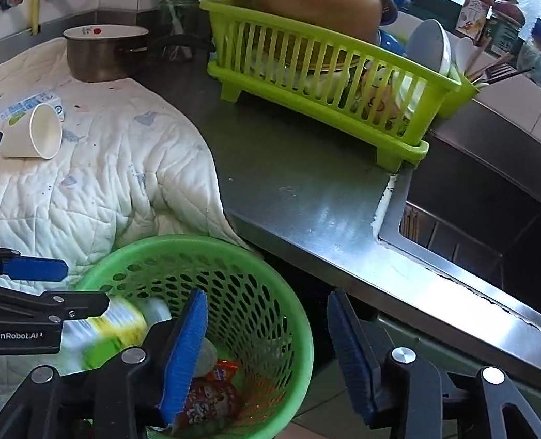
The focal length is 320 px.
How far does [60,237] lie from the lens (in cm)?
27.7

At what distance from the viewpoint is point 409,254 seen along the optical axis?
1.171ft

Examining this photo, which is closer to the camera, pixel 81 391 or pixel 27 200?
pixel 81 391

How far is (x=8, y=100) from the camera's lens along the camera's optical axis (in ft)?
1.435

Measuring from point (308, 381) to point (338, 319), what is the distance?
0.750ft

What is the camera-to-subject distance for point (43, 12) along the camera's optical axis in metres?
0.481

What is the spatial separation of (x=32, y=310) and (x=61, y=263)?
0.103 m

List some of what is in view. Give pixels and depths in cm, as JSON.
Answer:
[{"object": "counter", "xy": [308, 196], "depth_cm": 39.5}]

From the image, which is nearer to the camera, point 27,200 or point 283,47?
point 27,200

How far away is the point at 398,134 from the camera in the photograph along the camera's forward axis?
429 millimetres

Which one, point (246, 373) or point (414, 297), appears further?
point (246, 373)

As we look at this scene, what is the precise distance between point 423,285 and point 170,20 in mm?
720

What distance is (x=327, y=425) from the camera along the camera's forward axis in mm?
707

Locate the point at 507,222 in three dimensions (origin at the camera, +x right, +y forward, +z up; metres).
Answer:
(0.587, 0.629, -0.008)

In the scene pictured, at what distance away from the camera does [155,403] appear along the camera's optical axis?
0.063 m

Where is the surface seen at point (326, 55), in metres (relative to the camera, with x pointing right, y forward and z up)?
(0.082, 0.410, 0.235)

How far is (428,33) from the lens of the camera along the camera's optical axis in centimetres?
46.1

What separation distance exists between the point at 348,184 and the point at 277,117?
0.616ft
